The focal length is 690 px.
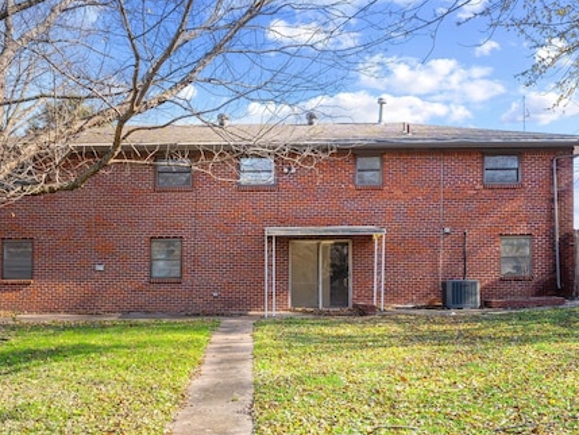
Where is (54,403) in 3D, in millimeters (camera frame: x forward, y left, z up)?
(7044, 2457, -1942)

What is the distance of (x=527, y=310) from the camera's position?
16.7 metres

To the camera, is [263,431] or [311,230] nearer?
[263,431]

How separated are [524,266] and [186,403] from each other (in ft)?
43.3

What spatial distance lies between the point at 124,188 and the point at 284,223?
4265 millimetres

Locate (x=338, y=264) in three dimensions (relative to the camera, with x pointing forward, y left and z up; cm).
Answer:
(1835, -129, -124)

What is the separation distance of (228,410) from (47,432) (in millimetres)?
1869

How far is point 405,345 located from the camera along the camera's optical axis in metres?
11.2

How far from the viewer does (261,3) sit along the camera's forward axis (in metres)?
8.68

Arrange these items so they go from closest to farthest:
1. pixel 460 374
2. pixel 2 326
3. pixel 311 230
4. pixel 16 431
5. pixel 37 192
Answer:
pixel 16 431, pixel 460 374, pixel 37 192, pixel 2 326, pixel 311 230

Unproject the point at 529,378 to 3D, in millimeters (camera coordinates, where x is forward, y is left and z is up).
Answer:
(8272, -2842, -1912)

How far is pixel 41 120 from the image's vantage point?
1119 centimetres

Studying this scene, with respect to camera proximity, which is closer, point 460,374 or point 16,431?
point 16,431

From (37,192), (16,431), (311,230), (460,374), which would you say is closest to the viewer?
(16,431)

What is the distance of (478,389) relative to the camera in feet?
25.3

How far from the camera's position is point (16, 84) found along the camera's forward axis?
11.5 meters

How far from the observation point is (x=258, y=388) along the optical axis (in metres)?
7.99

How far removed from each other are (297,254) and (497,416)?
11895 millimetres

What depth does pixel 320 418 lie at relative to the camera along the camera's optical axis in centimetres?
649

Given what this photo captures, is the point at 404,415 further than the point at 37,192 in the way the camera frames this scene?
No

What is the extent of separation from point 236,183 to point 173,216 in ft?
6.20

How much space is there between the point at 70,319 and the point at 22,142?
6.78 meters

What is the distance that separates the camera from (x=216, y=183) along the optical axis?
1793 cm
